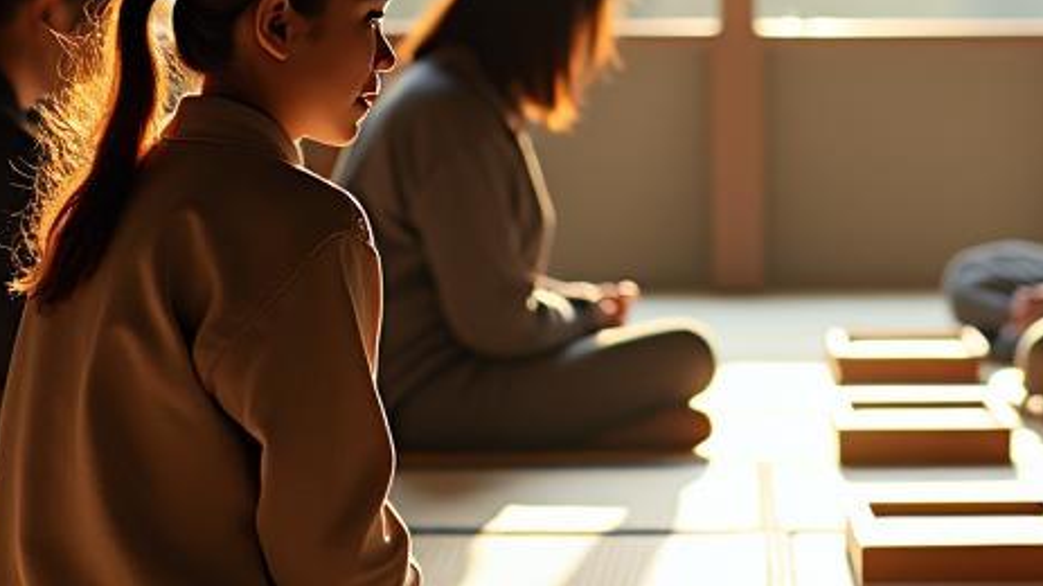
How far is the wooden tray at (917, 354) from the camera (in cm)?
427.0
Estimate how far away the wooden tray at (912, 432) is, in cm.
368.0
